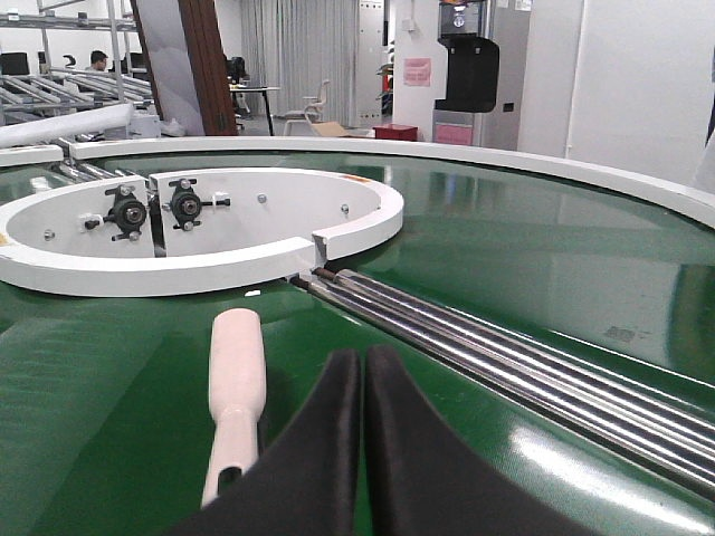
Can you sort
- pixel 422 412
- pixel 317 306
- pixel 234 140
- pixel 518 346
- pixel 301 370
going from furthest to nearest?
pixel 234 140, pixel 317 306, pixel 518 346, pixel 301 370, pixel 422 412

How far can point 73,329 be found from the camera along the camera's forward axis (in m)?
0.55

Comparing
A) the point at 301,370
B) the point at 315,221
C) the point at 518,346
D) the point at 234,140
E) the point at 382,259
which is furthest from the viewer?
the point at 234,140

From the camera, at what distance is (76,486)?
13.87 inches

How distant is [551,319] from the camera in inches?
23.09

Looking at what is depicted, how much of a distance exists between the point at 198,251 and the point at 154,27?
1307 mm

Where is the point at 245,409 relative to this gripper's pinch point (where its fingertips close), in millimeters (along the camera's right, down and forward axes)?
(-67, 63, 206)

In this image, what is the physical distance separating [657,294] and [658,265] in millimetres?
112

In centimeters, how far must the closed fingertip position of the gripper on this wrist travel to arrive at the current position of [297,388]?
35.5

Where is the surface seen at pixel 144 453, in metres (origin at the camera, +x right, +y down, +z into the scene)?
(-0.148, 0.140, 0.382)

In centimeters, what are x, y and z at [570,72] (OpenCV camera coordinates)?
(126.7, -108.0, 336.5)

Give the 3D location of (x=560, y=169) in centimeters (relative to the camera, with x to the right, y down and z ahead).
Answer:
(48.0, -19.6, 133.4)

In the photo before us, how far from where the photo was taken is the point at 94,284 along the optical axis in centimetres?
61.1

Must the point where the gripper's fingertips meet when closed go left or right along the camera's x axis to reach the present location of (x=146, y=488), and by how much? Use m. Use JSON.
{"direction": "left", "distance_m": 0.134}

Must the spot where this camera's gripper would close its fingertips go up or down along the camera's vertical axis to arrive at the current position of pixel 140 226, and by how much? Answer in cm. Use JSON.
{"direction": "up", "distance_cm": 7.7}

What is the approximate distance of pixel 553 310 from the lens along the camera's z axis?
23.91 inches

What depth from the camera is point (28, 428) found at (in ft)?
1.34

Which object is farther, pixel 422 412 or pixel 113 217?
pixel 113 217

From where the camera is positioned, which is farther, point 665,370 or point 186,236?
point 186,236

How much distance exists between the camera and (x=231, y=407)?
0.33 meters

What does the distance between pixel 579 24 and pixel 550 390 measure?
10.962 ft

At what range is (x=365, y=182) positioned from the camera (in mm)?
1064

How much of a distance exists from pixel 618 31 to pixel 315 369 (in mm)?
3319

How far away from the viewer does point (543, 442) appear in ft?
1.29

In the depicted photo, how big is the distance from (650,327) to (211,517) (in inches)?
23.42

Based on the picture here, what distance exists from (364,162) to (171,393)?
3.822 ft
